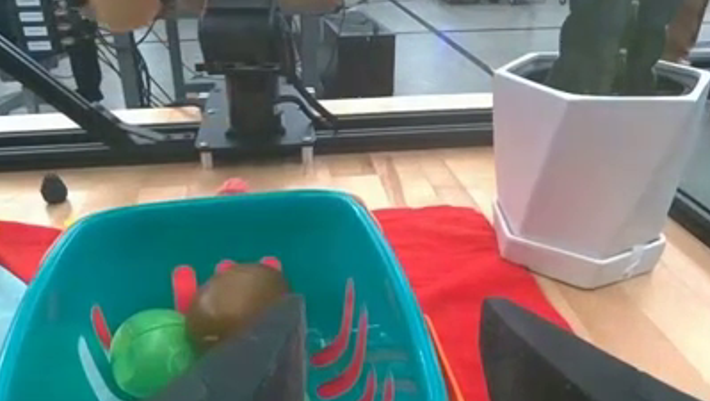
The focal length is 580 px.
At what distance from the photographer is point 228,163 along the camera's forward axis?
0.618 meters

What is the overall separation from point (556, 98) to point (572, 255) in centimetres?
11.5

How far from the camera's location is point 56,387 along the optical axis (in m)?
0.246

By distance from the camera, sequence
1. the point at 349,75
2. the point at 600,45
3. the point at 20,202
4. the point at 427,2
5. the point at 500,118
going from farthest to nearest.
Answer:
the point at 427,2
the point at 349,75
the point at 20,202
the point at 500,118
the point at 600,45

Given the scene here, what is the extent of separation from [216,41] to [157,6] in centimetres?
26.5

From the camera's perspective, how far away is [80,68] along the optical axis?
6.210 feet

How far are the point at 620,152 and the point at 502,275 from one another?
0.388 feet

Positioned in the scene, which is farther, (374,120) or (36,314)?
(374,120)

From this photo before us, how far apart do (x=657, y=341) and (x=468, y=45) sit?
3796 millimetres

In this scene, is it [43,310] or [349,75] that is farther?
[349,75]

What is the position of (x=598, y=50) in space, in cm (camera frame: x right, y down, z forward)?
(15.9, -9.7, 38.9)

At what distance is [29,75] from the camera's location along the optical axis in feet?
1.853

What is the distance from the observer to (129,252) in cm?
33.4

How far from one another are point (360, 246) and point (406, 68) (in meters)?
3.331

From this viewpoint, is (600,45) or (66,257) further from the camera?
(600,45)

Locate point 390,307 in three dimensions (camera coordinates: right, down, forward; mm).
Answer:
(16, 48, 258)

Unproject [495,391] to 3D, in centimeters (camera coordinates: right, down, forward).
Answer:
(2.4, 3.3, 9.8)

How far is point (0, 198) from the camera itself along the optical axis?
54.8 cm

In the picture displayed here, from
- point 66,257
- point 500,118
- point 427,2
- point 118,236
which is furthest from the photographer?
point 427,2

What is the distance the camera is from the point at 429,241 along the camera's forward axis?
1.546ft

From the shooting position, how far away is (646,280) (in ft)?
1.420

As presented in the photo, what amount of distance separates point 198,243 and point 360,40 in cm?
235.3

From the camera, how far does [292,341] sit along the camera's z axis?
0.299 ft
